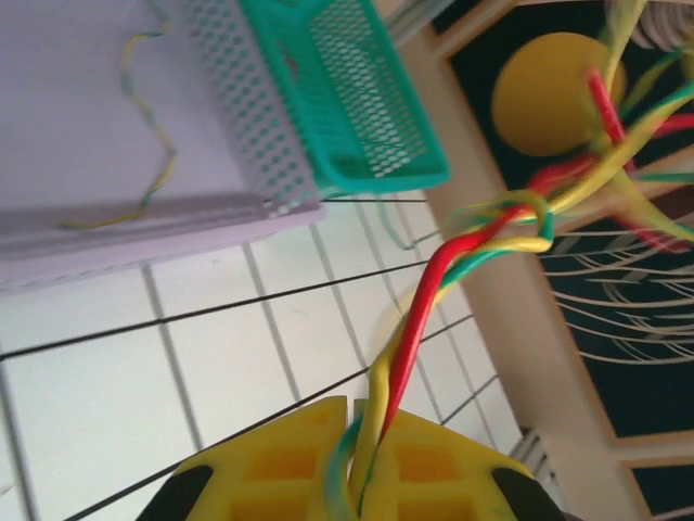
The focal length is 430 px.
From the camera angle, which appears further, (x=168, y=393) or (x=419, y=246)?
(x=419, y=246)

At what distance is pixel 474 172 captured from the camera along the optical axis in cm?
72.0

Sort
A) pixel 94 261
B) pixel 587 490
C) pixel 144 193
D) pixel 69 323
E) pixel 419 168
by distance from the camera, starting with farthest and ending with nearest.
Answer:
pixel 587 490 > pixel 419 168 > pixel 144 193 > pixel 69 323 > pixel 94 261

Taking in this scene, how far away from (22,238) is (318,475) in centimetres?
29.4

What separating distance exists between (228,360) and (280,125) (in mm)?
210

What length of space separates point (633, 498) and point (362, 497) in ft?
2.536

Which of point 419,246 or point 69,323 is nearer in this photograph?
point 69,323

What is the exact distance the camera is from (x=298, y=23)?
2.008 feet

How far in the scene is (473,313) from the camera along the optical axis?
0.740 meters

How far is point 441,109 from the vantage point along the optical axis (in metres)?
0.744

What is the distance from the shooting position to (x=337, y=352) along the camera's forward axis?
0.441 metres

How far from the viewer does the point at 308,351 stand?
1.357 ft

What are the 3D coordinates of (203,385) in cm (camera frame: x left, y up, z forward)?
(10.8, -9.3, 32.5)

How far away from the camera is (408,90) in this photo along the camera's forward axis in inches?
22.18

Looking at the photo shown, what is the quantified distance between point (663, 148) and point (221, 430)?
633 mm

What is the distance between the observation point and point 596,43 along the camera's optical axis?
23.48 inches

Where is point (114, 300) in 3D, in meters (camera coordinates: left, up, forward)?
(0.163, -0.026, 0.301)

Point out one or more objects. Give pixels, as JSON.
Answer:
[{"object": "wavy yellow-green wire", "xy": [167, 168]}]
